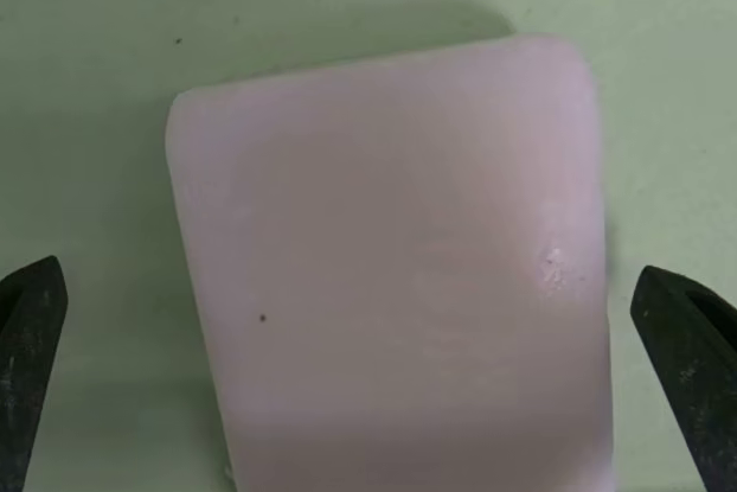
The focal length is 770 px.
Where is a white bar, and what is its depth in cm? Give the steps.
Pixel: (396, 317)
Opposite edges: (209, 359), (607, 291)
Size in the image = √((607 - 209)² + (359 - 291)²) = 404 px
Physical size ≈ 5.8 cm
Distance from the camera = focal length · physical size / size in the image = 770 · 5.8 / 404 = 11.1 cm
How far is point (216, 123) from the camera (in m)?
0.101
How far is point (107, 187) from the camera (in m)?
0.129
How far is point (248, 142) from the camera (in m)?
0.101
